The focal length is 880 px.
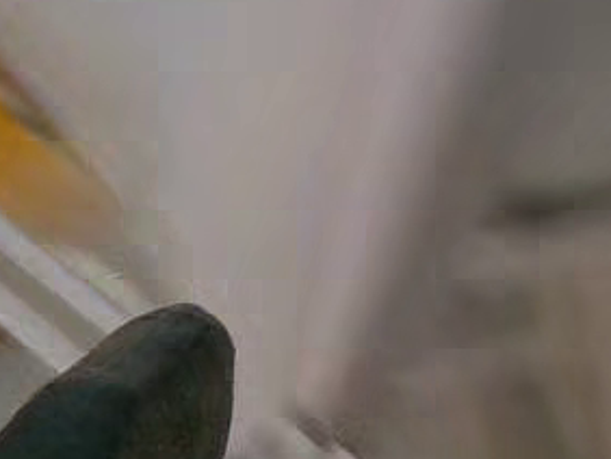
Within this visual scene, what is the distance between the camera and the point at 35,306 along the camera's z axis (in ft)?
1.568

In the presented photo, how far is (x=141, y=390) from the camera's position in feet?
0.254

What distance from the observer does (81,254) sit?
1.594ft

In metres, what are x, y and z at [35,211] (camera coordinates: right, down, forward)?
(-0.141, -0.008, 0.489)

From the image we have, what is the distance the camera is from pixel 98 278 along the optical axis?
480mm

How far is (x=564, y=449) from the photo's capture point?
874 millimetres

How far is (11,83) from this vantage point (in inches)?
18.70

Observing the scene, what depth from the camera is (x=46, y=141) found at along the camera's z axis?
1.592ft

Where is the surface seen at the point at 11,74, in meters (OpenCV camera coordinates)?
(-0.145, -0.076, 0.469)

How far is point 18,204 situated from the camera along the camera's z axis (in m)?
0.490

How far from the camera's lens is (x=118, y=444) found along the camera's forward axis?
7.1 centimetres

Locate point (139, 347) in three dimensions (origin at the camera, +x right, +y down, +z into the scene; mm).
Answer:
(-16, 11, 86)
